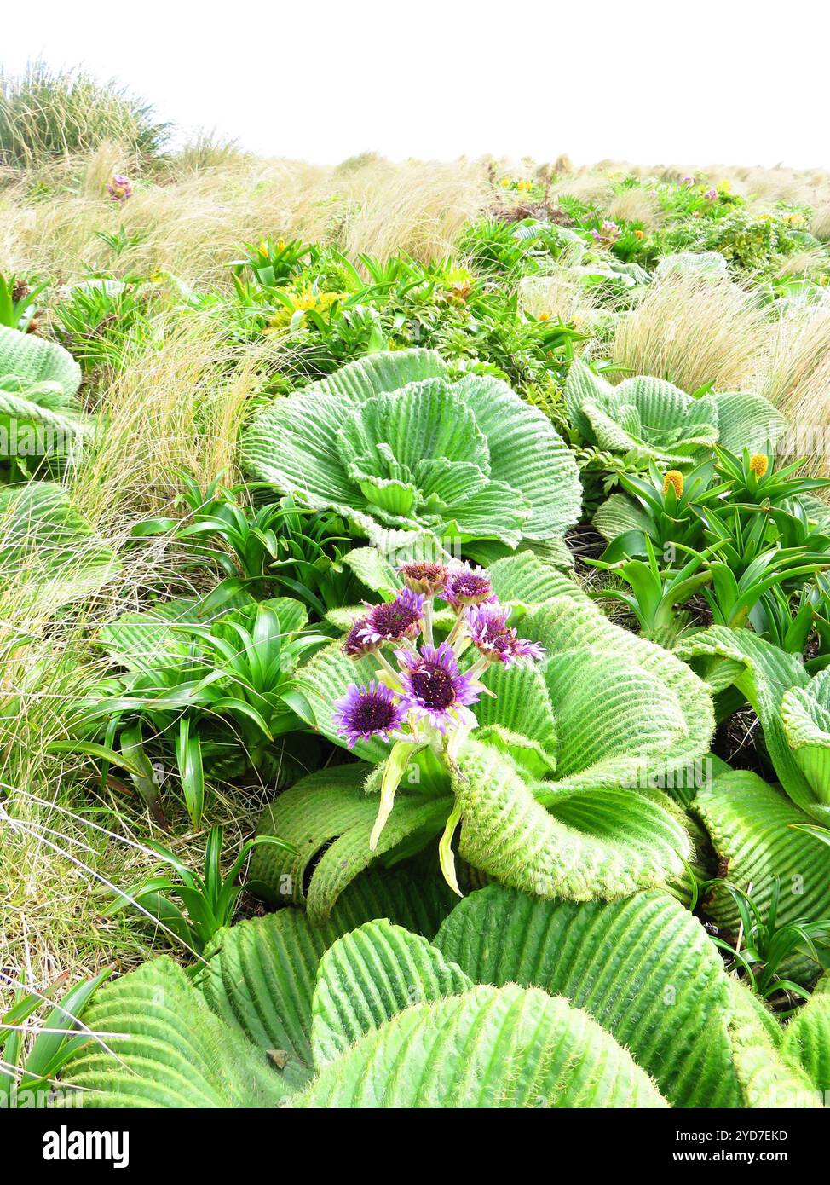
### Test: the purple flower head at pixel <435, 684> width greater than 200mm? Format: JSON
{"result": false}

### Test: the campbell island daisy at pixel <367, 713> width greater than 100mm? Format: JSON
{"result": false}

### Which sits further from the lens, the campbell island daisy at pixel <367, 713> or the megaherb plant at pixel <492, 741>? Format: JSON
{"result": "megaherb plant"}

